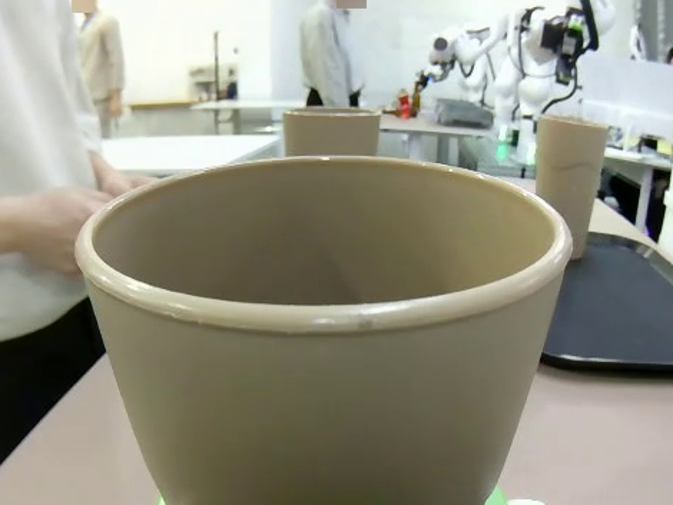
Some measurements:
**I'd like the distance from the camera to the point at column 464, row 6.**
That's 4.77 meters.

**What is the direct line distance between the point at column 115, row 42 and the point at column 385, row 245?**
3.48 meters

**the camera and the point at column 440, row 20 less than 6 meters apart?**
yes

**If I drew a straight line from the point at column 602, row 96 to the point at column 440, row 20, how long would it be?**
Estimated: 3.07 meters.

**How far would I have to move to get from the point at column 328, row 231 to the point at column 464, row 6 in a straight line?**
I get 5.42 meters.

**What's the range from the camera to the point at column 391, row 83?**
It's about 5.21 meters away.

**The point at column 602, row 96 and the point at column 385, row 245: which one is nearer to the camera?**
the point at column 385, row 245

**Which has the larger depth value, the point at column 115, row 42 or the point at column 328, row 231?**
My answer is the point at column 115, row 42.

